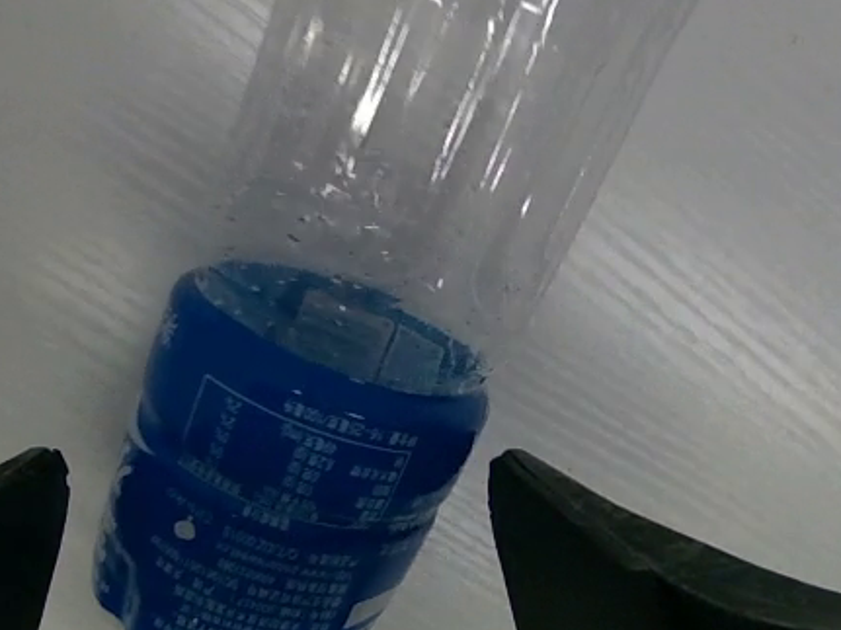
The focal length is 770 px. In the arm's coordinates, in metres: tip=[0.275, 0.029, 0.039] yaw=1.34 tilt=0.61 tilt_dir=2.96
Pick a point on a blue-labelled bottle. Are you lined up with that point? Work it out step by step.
Blue-labelled bottle: pixel (303, 502)
Going straight down, the gripper lands at: (278, 460)
Gap right in the image: about 0.006 m
Gap up in the image: about 0.005 m, after correcting for the viewing angle (in raw pixels, the point is below the landing spot)
Image right, in the arm's axes = (cos(yaw), sin(yaw)) = (cos(1.34), sin(1.34)) = (0.229, 0.973)
Image up, in the arm's axes = (-sin(yaw), cos(yaw)) = (-0.973, 0.229)
Move = gap right * image right + gap up * image up = 0.006 * (0.229, 0.973) + 0.005 * (-0.973, 0.229) = (-0.003, 0.007) m
New position = tip + move = (0.275, 0.029) + (-0.003, 0.007) = (0.272, 0.036) m
Distance to move = sqrt((-0.003)^2 + 0.007^2) = 0.008 m
Lined up (within 0.02 m)? 0.008 < 0.02, so yes
